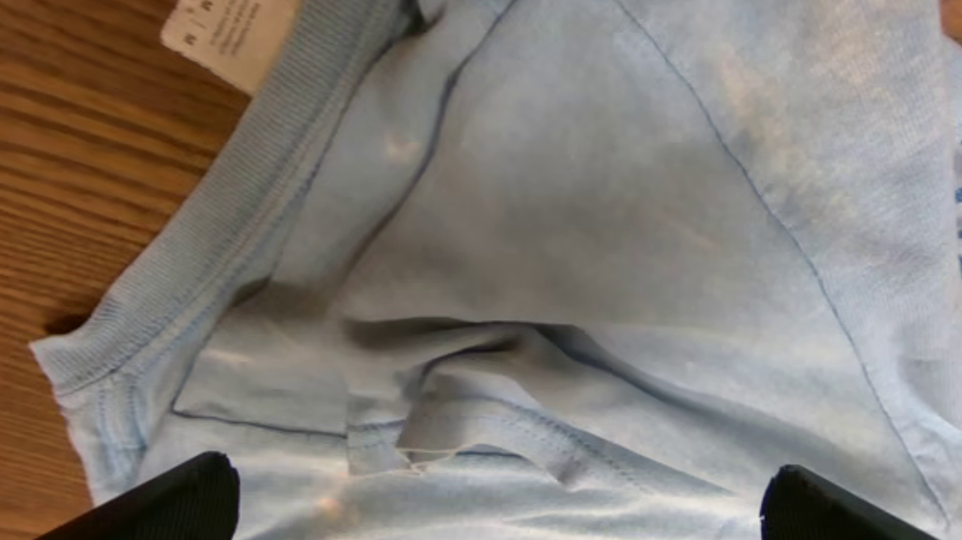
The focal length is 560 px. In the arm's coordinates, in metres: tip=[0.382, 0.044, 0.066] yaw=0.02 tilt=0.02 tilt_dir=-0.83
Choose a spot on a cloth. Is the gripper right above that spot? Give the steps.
Cloth: pixel (599, 254)
Spot straight below the gripper: (498, 293)
Offset right in the picture ≈ 0.025 m
Offset up in the picture ≈ 0.015 m
Picture right, in the arm's axes = (cos(yaw), sin(yaw)) = (cos(0.02), sin(0.02)) = (1.000, 0.020)
Picture up, in the arm's axes = (-sin(yaw), cos(yaw)) = (-0.020, 1.000)
Move = offset right × picture right + offset up × picture up = 0.025 × (1.000, 0.020) + 0.015 × (-0.020, 1.000) = (0.025, 0.015) m
Target = tip + move = (0.382, 0.044) + (0.025, 0.015) = (0.407, 0.059) m
Distance to move = √(0.025² + 0.015²) = 0.029 m
Lined up (within 0.02 m)? 0.029 ≥ 0.02, so no
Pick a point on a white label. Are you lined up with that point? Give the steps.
White label: pixel (225, 30)
Spot straight below the gripper: (498, 293)
Offset right in the picture ≈ -0.064 m
Offset up in the picture ≈ 0.067 m
Picture right, in the arm's axes = (cos(yaw), sin(yaw)) = (cos(0.02), sin(0.02)) = (1.000, 0.020)
Picture up, in the arm's axes = (-sin(yaw), cos(yaw)) = (-0.020, 1.000)
Move = offset right × picture right + offset up × picture up = -0.064 × (1.000, 0.020) + 0.067 × (-0.020, 1.000) = (-0.065, 0.066) m
Target = tip + move = (0.382, 0.044) + (-0.065, 0.066) = (0.317, 0.110) m
Distance to move = √((-0.065)² + 0.066²) = 0.093 m
Lined up (within 0.02 m)? 0.093 ≥ 0.02, so no
